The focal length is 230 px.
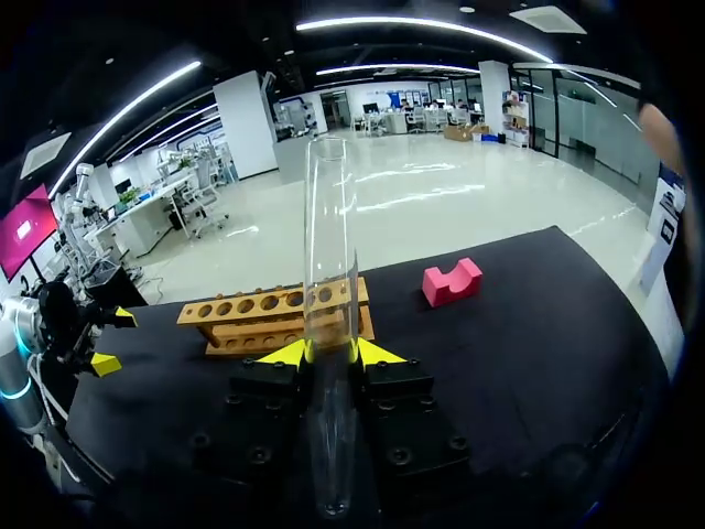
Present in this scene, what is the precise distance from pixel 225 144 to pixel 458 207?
4956 millimetres

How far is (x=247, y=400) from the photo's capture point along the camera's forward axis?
0.212 feet

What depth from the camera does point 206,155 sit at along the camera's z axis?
4.02 metres

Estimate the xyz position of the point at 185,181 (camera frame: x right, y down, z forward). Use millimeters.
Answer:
(-2203, -1090, 2721)

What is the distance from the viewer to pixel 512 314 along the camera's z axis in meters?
0.25

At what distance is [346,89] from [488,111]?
3.85 metres

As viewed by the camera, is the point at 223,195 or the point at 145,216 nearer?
the point at 145,216

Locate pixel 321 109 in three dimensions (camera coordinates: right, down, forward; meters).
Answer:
(-0.448, -3.895, 5.287)

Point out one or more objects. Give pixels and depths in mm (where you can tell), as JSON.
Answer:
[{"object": "clear test tube", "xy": [332, 276]}, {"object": "pink block", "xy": [452, 282], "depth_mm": 298}]

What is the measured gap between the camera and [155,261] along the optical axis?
2420mm

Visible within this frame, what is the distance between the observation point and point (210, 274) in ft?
6.33

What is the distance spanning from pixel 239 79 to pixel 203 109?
1653 millimetres

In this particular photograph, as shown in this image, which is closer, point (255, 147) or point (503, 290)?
point (503, 290)

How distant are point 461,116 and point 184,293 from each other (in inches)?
281.14

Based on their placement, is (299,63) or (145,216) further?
(299,63)

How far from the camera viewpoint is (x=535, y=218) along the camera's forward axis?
5.837ft

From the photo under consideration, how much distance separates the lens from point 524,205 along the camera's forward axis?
2028mm

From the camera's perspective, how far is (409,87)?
520.3cm
